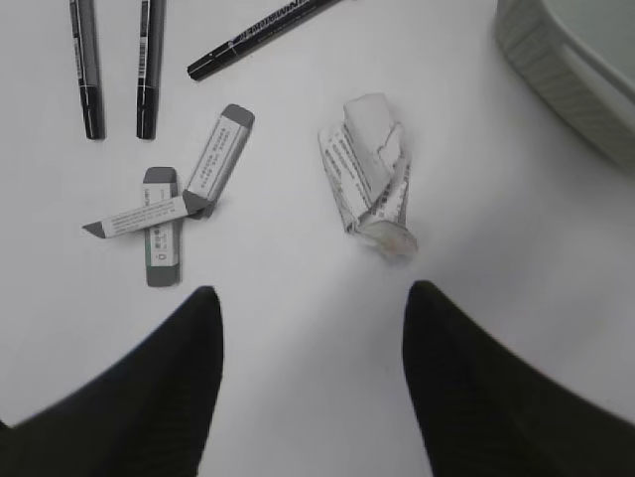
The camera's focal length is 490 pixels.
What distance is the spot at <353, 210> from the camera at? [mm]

250 millimeters

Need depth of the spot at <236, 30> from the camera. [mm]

266 millimeters

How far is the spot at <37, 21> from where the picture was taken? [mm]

271 millimeters

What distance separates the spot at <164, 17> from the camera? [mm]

267 millimeters

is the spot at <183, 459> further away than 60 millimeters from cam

yes

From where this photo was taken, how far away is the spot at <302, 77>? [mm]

266 millimeters

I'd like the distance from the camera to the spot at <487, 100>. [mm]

262 millimeters

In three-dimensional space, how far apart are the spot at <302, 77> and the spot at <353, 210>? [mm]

79 millimeters

